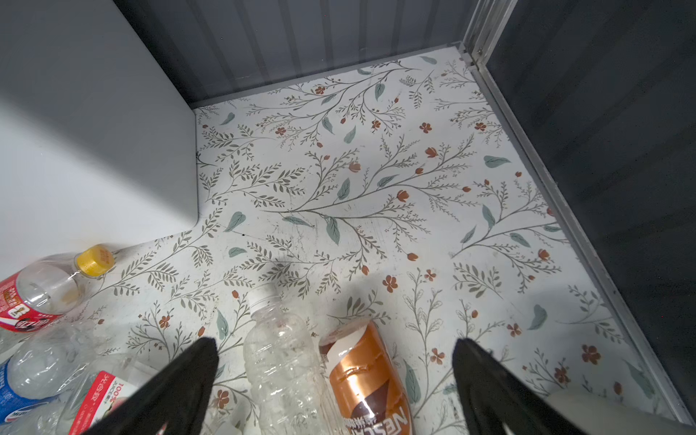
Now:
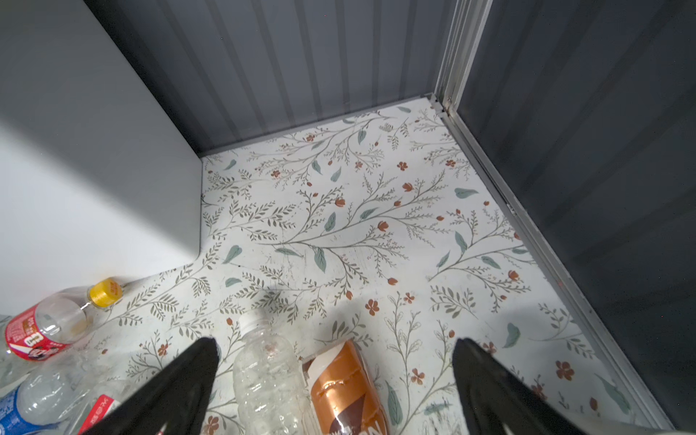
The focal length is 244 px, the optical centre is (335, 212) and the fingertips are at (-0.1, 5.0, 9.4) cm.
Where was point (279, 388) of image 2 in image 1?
[291, 363]
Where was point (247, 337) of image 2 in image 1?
[257, 315]
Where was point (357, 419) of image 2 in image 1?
[382, 406]
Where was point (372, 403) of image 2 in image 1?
[396, 389]
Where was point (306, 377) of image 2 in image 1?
[325, 359]
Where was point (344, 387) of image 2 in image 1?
[368, 373]
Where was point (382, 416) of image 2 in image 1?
[405, 399]
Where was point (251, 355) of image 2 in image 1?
[264, 336]
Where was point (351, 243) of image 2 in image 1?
[367, 214]
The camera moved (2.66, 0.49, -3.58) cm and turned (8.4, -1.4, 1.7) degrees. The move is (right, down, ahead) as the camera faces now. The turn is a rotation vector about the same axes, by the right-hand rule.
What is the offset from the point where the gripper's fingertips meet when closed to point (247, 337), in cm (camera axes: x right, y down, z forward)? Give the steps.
Match in image 1: (257, 315)
Lens distortion: small
Corrected for the turn = (257, 315) rotated by (-8.4, 1.4, -1.7) degrees = (262, 362)
Disparity in y = 362 - 337 = 25 px
Pixels from centre = 362 - 212 = 150 px
Depth = (focal length * move down - pixels from centre * move ahead) / disparity = (244 * 0.49 - 150 * (-3.58)) / 25 = (119.56 - (-537)) / 25 = 656.56 / 25 = 26.3 cm
Right of the camera ~ -9.5 cm
Down from the camera ~ 12.6 cm
From the fingertips = (right, down, depth) - fingertips = (-9.5, 12.6, 26.3) - (-0.1, 5.0, 9.4) = (-9.4, 7.6, 16.9) cm
If I closed now, would that point be between the fingertips? no
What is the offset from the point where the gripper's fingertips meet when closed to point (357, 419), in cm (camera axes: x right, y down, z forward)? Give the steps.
Match in image 1: (382, 406)
Lens distortion: small
Corrected for the turn = (382, 406) rotated by (-8.4, 1.4, -1.7) degrees = (403, 472)
Disparity in y = 472 - 419 = 53 px
Pixels from centre = 472 - 212 = 260 px
Depth = (focal length * move down - pixels from centre * move ahead) / disparity = (244 * 0.49 - 260 * (-3.58)) / 53 = (119.56 - (-930.8)) / 53 = 1050.36 / 53 = 19.8 cm
Right of the camera ~ 1.9 cm
Down from the camera ~ 15.8 cm
From the fingertips = (right, down, depth) - fingertips = (1.9, 15.8, 19.8) - (-0.1, 5.0, 9.4) = (2.0, 10.8, 10.4) cm
If I closed now, would that point be between the fingertips? no
